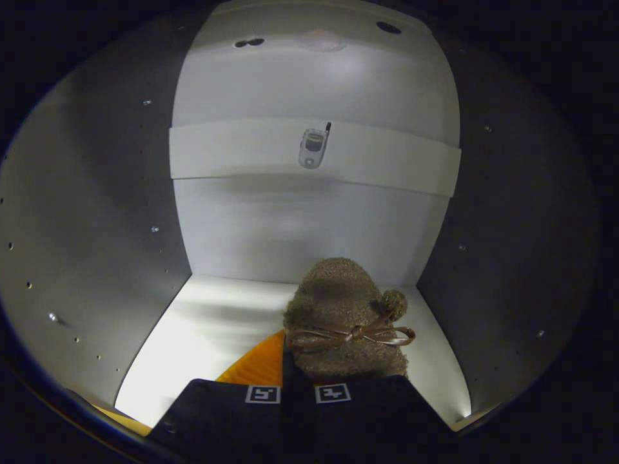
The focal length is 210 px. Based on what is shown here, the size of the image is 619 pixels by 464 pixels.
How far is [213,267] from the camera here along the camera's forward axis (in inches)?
10.59

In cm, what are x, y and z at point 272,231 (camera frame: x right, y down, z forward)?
(-4.2, -0.1, 23.9)

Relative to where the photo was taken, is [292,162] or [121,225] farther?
[292,162]

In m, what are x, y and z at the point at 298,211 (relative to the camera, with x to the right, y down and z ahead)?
(-0.011, -0.026, 0.228)

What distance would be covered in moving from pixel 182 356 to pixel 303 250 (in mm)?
196

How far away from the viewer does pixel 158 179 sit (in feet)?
0.586

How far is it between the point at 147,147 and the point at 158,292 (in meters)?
0.182

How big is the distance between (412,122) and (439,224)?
0.487 ft

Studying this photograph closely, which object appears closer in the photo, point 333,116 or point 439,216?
point 333,116

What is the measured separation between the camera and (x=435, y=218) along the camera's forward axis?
235 millimetres

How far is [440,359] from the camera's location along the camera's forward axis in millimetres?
157

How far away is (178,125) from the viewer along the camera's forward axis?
171 mm

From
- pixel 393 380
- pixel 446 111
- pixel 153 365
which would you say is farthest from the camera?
pixel 446 111

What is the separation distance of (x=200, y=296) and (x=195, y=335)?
0.072 m

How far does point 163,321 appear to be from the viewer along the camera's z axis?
180 millimetres

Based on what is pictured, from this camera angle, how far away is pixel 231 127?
180 mm

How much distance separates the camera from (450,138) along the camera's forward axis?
186 millimetres
